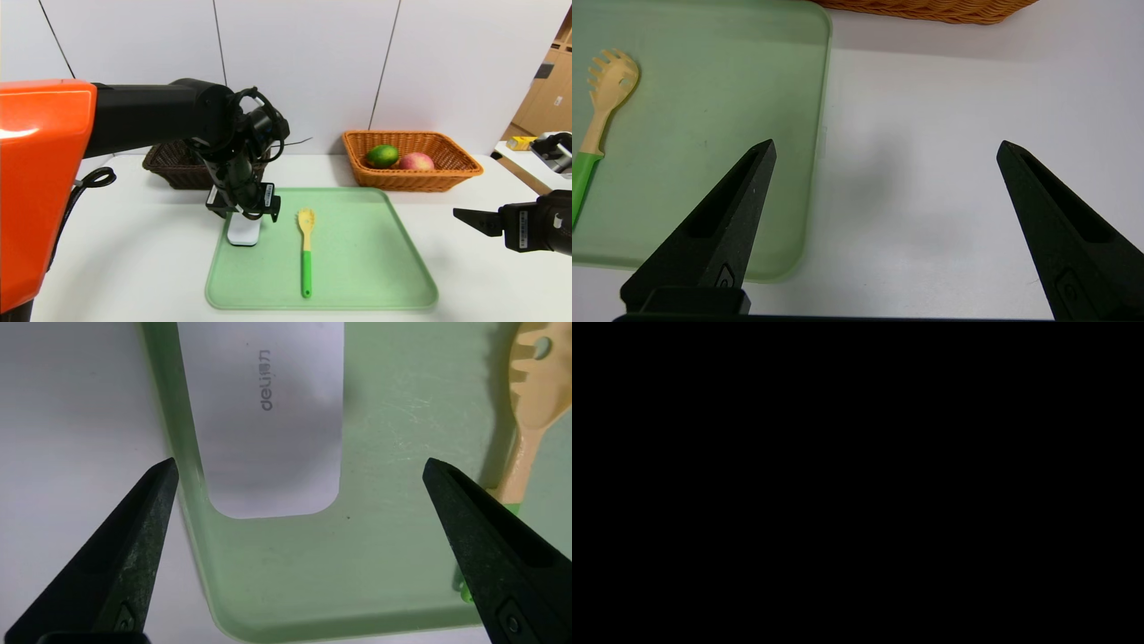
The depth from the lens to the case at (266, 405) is 0.131 metres.
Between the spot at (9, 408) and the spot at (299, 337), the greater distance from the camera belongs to the spot at (9, 408).
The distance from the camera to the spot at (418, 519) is 0.196 metres.
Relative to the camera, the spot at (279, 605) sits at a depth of 0.220 metres.
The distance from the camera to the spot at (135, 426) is 0.166 metres.
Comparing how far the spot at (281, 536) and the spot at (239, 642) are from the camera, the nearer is the spot at (281, 536).
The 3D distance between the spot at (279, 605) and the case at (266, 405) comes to 0.144 metres.
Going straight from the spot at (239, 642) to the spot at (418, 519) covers 0.152 metres.
